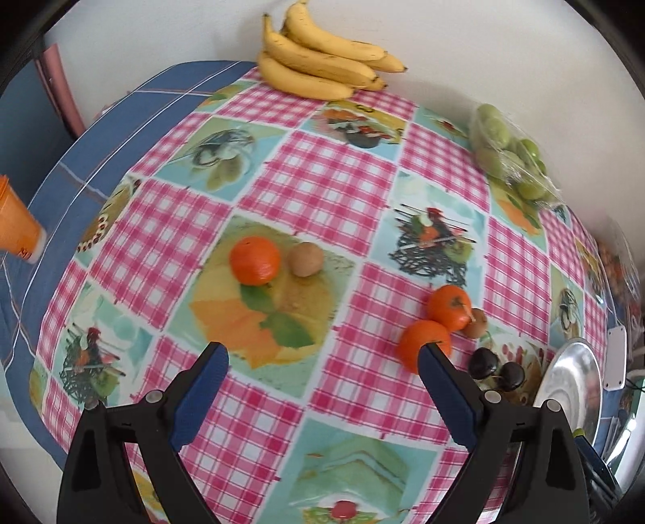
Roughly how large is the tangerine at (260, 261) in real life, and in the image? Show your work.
True size ≈ 3.6 cm
Opposite edges: (229, 261), (280, 261)
Size in pixels = 280 - 229 = 51 px
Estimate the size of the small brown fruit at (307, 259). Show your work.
True size ≈ 2.6 cm
Opposite edges: (287, 259), (323, 259)
Size in pixels = 323 - 287 = 36 px
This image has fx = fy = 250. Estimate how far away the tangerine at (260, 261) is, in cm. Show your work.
Distance from the camera = focal length × true size / size in pixels = 250 × 3.6 / 51 = 17.6 cm
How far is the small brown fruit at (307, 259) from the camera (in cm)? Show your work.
Distance from the camera = focal length × true size / size in pixels = 250 × 2.6 / 36 = 18.1 cm
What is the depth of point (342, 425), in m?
0.15
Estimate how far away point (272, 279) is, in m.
0.17
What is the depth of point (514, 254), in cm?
22.6
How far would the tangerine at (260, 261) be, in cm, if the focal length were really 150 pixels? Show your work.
Distance from the camera = focal length × true size / size in pixels = 150 × 3.6 / 51 = 10.6 cm
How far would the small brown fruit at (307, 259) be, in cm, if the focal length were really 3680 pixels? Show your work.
Distance from the camera = focal length × true size / size in pixels = 3680 × 2.6 / 36 = 265.8 cm
